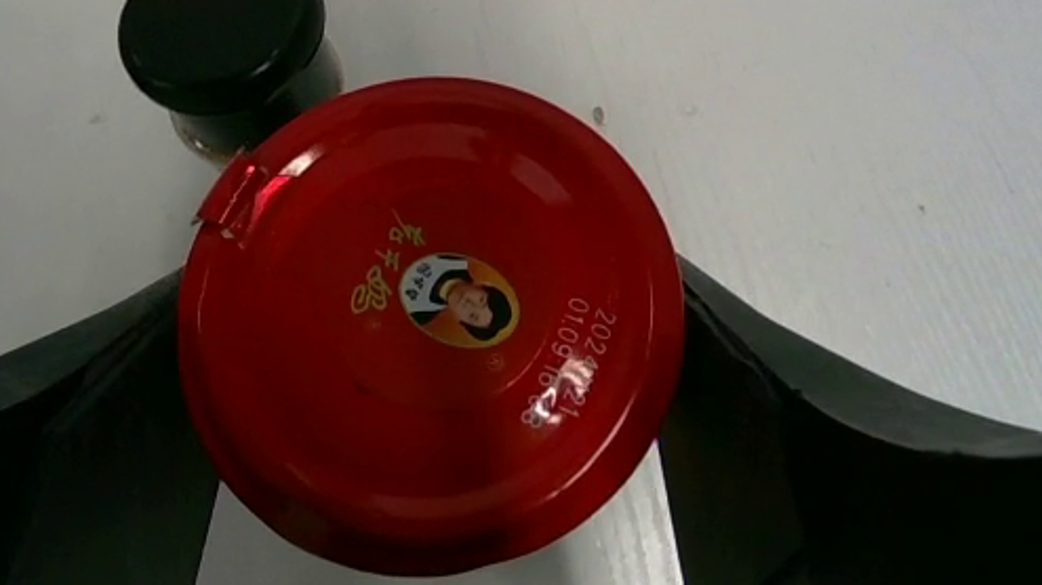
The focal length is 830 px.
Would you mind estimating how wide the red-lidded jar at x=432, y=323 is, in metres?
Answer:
About 0.064 metres, judging by the image.
